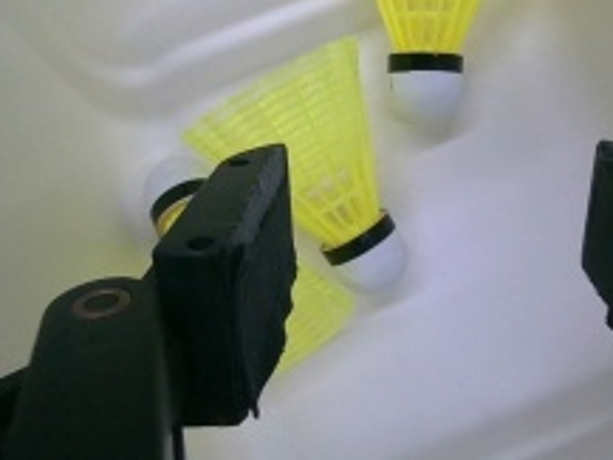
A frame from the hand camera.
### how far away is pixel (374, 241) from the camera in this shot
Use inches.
8.0 inches

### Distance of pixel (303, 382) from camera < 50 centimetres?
yep

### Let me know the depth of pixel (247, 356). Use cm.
8.4 centimetres

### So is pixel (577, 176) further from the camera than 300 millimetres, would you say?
nope

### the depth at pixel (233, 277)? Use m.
0.080 metres

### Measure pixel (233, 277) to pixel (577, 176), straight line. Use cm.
17.8 centimetres

